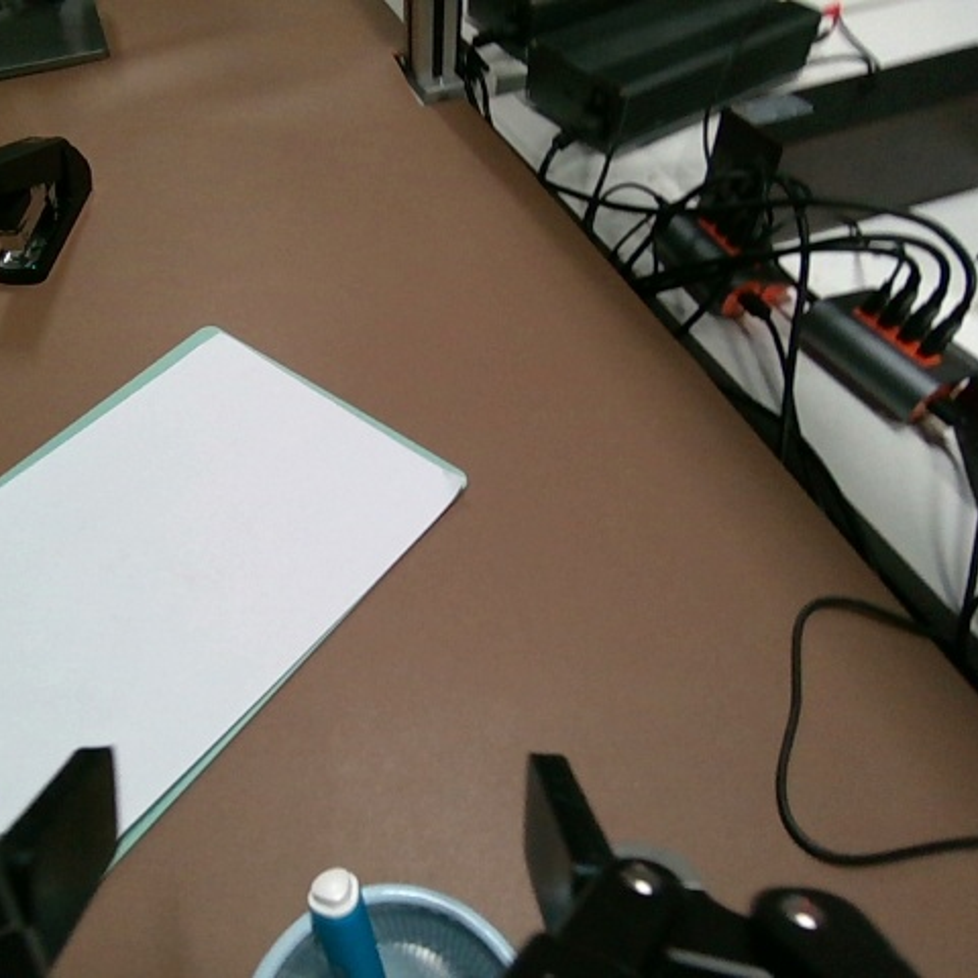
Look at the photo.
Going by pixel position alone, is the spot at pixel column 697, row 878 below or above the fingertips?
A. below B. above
A. below

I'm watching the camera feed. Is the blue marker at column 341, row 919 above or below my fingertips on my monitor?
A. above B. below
B. below

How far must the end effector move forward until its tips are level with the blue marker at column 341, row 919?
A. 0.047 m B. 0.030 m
A. 0.047 m

